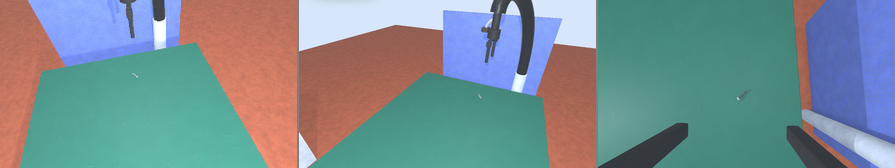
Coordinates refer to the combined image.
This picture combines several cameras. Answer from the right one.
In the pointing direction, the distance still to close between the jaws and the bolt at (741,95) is 261 millimeters.
